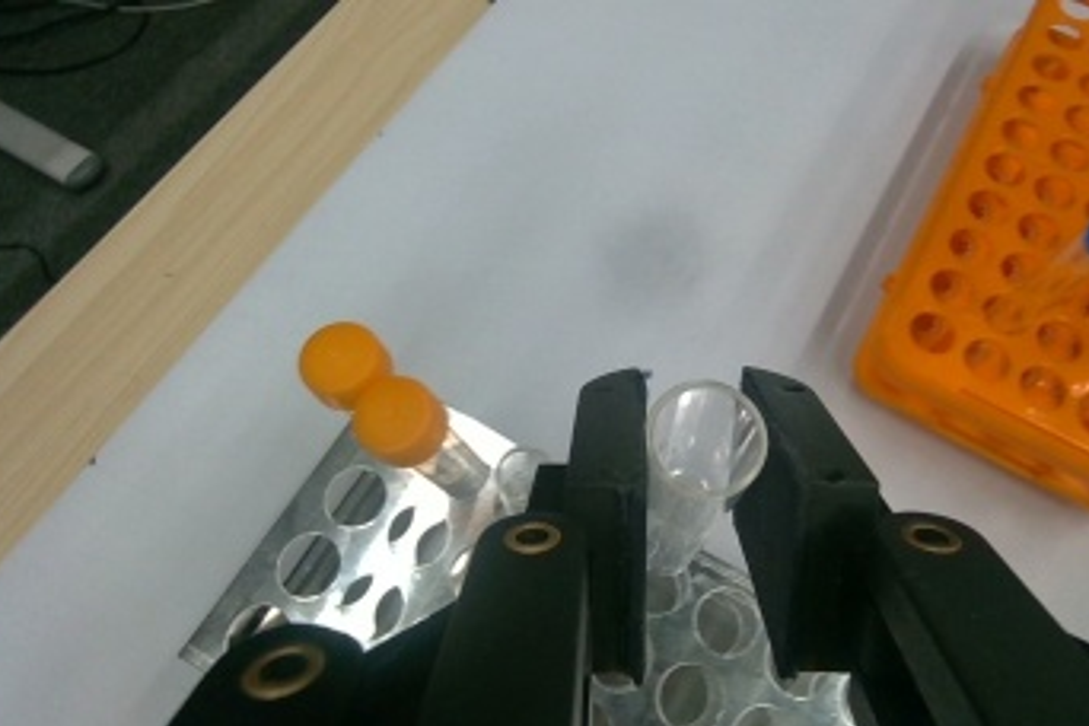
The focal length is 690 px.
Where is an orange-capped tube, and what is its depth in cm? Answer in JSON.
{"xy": [342, 358], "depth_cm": 17.0}
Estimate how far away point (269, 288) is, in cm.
32.0
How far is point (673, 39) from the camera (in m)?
0.379
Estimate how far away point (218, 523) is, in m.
0.280
